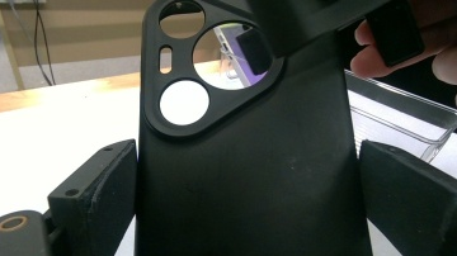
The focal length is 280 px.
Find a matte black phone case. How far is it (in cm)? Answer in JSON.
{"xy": [253, 228], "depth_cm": 8.3}
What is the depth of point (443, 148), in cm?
35.0
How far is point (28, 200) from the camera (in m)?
0.22
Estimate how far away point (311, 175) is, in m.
0.09
